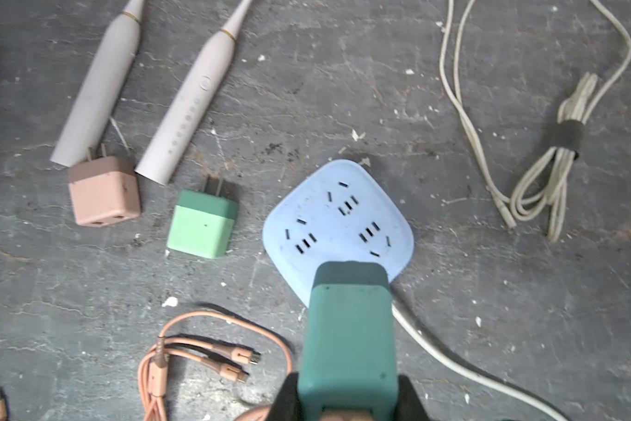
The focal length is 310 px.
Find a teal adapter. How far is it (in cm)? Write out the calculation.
Location: (349, 360)
Opposite edges: (302, 355), (395, 364)
Span in the image = sqrt((395 - 302)^2 + (364 - 355)^2) = 93 px
Actual span: about 2.6 cm
Depth = focal length * actual span / span in the image = 310 * 2.6 / 93 = 8.7 cm
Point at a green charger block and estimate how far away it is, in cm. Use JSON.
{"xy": [204, 217], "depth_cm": 23.9}
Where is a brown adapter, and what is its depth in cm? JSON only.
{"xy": [105, 200], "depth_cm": 24.2}
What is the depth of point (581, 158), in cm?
27.1
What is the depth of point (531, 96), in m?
0.279
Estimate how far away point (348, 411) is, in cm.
7.7
